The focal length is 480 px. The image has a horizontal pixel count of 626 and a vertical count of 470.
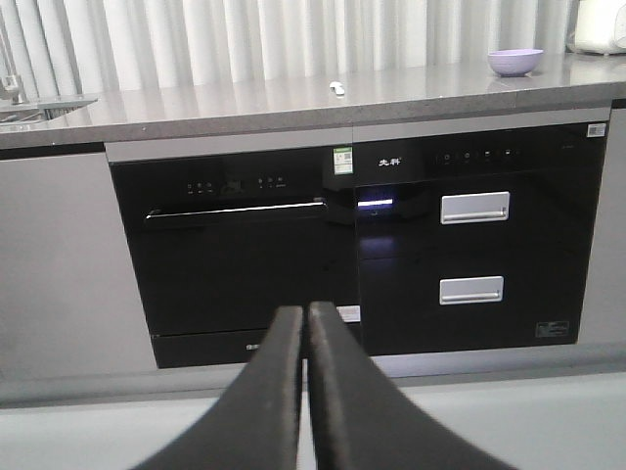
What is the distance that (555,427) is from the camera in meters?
1.240

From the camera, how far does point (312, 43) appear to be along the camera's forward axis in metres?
1.674

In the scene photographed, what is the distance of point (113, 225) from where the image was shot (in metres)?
1.226

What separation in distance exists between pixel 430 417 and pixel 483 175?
1192 mm

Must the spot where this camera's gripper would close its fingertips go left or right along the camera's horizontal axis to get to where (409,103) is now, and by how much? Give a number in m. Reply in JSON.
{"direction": "right", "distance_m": 0.245}

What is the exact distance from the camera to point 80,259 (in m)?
1.264

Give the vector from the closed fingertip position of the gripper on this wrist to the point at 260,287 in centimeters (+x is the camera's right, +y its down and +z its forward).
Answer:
(-10.7, 16.1, 117.7)

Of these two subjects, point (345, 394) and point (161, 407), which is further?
point (161, 407)

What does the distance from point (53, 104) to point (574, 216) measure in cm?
159.0

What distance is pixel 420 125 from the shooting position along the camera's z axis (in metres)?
1.129

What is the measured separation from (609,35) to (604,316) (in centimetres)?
81.9

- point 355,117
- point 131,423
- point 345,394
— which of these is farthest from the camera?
point 131,423

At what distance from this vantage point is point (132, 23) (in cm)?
169.2

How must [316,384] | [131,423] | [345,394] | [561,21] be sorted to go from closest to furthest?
[345,394], [316,384], [131,423], [561,21]

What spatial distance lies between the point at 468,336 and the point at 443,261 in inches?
9.97

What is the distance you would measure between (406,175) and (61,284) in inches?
36.91

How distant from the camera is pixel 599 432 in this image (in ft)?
3.972

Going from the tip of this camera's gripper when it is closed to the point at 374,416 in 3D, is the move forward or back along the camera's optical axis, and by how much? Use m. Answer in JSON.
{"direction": "back", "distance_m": 0.049}

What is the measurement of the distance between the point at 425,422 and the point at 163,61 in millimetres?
1821

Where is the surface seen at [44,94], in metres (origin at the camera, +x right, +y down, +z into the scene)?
(-0.918, -0.436, 1.761)

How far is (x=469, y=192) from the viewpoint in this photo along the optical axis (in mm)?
1194

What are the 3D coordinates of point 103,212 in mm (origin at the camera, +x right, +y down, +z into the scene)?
(-488, -7, 1212)

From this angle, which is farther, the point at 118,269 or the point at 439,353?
the point at 439,353

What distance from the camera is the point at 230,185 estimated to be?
1.190 meters

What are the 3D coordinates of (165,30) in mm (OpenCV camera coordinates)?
(-466, -641, 1695)

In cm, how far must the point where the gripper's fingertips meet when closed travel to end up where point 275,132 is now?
104.6
